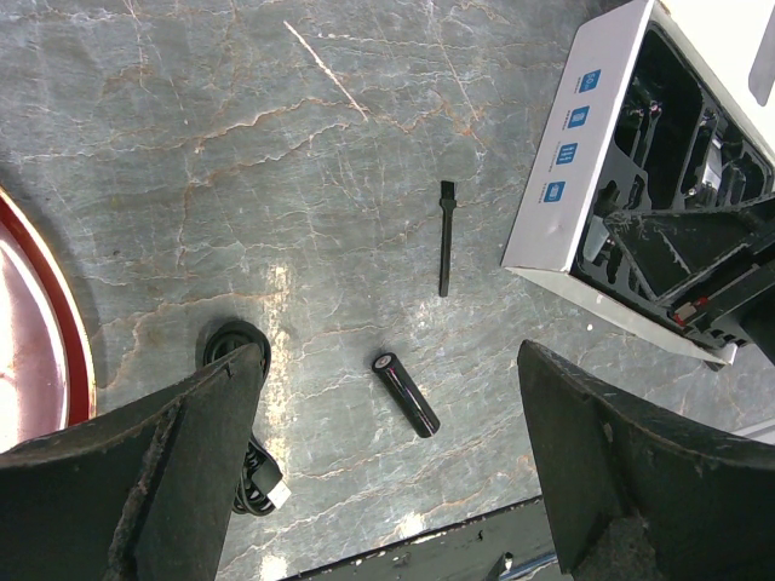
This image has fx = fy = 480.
Judging by the picture, is the gripper right of the white cardboard box @ (717, 35) or left of it?

Left

Measured from the camera's view, what's the offset of the white cardboard box @ (717, 35) from the cylinder @ (385, 366) in left/right, up/down and forward/back?

Right 25.9 centimeters; up 24.8 centimeters; forward 6.6 centimeters

